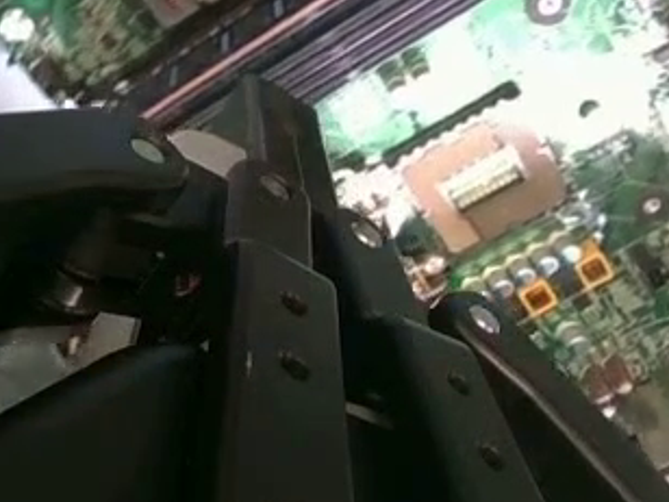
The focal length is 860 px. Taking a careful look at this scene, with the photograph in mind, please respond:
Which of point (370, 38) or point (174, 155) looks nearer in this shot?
point (174, 155)

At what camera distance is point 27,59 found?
215mm

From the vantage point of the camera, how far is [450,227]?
0.852 feet

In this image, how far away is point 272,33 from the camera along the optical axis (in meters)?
0.184

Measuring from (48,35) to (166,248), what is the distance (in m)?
0.128

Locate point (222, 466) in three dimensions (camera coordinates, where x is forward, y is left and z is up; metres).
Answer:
(0.069, 0.009, -0.017)

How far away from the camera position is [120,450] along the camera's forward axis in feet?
0.242

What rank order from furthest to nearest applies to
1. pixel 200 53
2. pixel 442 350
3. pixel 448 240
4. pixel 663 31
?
pixel 448 240 > pixel 663 31 > pixel 200 53 > pixel 442 350

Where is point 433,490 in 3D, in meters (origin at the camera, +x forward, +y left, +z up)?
(0.083, -0.009, -0.022)

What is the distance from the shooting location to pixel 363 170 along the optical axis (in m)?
0.246

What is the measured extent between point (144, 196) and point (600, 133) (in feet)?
0.581

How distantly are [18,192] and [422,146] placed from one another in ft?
0.554

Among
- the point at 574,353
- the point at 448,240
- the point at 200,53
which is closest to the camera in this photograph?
the point at 200,53

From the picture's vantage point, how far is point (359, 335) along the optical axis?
0.344 feet

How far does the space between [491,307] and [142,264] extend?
0.049 meters

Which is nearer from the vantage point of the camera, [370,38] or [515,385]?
[515,385]

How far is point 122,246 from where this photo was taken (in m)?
0.107

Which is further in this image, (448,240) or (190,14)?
(448,240)

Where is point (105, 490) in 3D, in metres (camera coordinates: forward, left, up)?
(0.070, 0.018, -0.019)

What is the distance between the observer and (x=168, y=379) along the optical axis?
0.084 meters

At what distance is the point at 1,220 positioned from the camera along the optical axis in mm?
89

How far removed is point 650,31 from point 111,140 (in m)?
0.175

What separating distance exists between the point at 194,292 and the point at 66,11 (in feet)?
0.443
